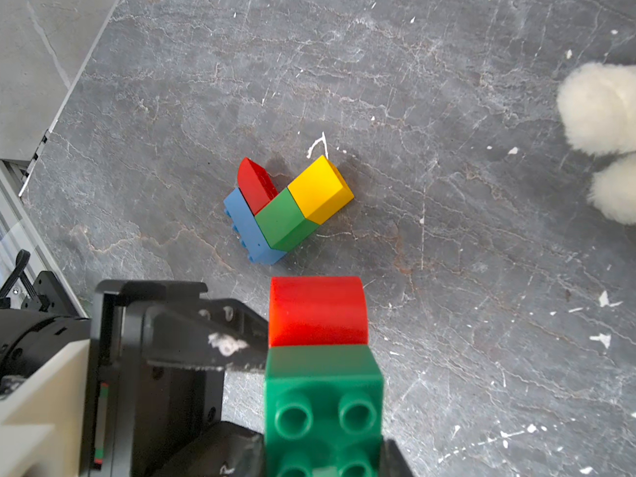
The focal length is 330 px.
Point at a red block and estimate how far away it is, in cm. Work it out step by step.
Location: (255, 183)
Endpoints: (241, 161), (266, 205)
Size in the image = √((266 - 241)² + (205 - 161)²) = 51 px
Real size ≈ 4.4 cm
Distance = focal length × real size / size in the image = 330 × 4.4 / 51 = 28.5 cm
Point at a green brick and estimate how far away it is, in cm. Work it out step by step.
Location: (323, 384)
Endpoints: (267, 452), (379, 452)
Size in the image = 379 - 267 = 112 px
Real size ≈ 2.9 cm
Distance = focal length × real size / size in the image = 330 × 2.9 / 112 = 8.5 cm
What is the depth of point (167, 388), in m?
0.150
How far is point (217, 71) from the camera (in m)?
0.346
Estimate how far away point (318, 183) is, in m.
0.261
